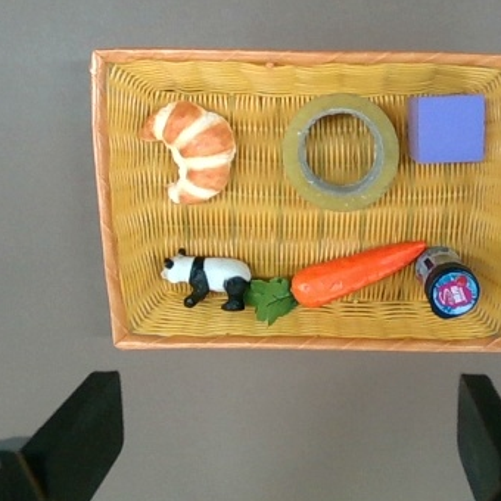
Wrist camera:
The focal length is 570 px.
Prompt: If the tape is dragged toward the panda toy, which side of the tape leads, left or right?
Options: left | right
Response: left

Prompt: In the camera image, which side of the panda toy, right or left, is the one nearer the gripper?
Options: left | right
Response: right

Prompt: If the tape is the target, which direction of camera turn would correct the aim, right or left?
Options: right | left
Response: right

